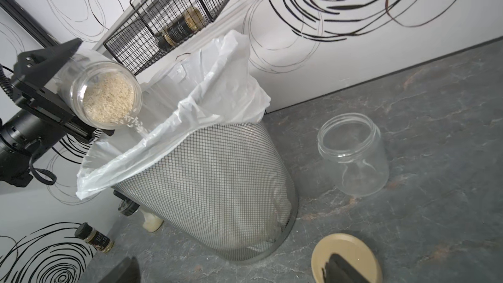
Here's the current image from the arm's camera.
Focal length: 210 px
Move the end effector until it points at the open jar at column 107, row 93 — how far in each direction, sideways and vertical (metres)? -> left 0.168, up 0.019
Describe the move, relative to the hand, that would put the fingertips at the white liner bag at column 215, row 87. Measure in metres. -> left 0.021, up 0.037, forward 0.167
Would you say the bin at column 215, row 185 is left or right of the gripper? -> left
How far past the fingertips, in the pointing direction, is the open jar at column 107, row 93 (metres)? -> 0.213
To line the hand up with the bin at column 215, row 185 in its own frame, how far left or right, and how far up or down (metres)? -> left 0.025, down 0.077
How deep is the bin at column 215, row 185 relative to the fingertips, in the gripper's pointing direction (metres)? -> 0.158
